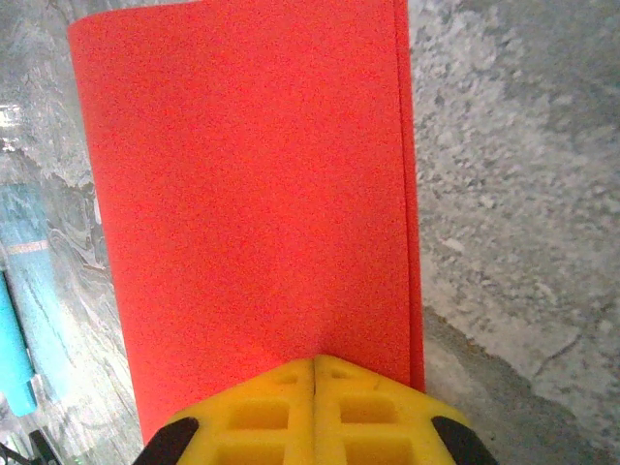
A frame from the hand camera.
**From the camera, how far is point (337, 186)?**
78 millimetres.

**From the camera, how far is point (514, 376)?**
63 millimetres.

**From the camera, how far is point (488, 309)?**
64 millimetres.

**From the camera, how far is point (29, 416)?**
497 millimetres.

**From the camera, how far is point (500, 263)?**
61 millimetres.

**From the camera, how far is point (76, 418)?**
305 millimetres.

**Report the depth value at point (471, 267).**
64 millimetres.

